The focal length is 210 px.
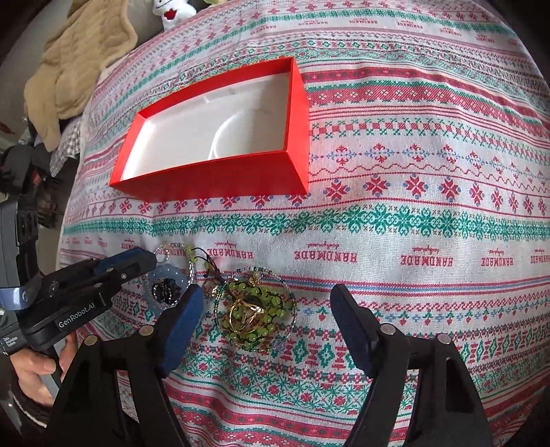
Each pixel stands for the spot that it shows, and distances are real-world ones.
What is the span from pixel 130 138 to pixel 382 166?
0.792 feet

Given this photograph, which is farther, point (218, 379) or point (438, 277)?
point (218, 379)

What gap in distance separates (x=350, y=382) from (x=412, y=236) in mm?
104

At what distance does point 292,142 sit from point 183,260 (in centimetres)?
13.8

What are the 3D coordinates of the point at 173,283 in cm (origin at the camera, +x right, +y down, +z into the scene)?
(-8.4, 4.5, 17.1)

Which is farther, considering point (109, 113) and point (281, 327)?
point (109, 113)

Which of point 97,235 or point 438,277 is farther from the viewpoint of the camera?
point 97,235

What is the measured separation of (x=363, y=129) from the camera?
0.14m

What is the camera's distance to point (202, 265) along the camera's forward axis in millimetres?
167

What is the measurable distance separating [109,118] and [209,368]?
1.563 feet

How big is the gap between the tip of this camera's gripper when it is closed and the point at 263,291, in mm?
20

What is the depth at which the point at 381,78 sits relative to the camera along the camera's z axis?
13.7 centimetres

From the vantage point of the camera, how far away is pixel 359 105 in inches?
5.85

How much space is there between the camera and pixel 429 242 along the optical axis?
0.357ft

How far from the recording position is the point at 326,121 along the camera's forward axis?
0.516 feet

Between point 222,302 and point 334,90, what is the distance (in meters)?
0.21

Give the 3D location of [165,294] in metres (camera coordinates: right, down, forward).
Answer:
(-0.091, 0.054, 0.164)

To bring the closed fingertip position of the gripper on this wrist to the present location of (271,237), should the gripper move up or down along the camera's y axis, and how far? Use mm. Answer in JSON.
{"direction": "up", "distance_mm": 33}

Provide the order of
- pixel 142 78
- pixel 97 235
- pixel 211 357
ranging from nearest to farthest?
pixel 211 357 → pixel 97 235 → pixel 142 78

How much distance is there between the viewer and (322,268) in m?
0.13

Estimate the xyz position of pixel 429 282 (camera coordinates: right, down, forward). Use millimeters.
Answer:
(104, 33, 106)

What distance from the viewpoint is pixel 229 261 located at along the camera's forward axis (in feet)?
0.54

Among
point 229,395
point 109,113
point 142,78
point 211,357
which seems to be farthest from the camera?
point 109,113

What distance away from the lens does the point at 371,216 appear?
121mm

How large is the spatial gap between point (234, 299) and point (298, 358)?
0.210ft

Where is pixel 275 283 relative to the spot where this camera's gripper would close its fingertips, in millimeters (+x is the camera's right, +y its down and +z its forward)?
(4, 0, 19)

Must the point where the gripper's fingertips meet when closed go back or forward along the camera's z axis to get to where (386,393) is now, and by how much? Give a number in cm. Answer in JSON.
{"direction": "back", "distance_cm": 8.7}
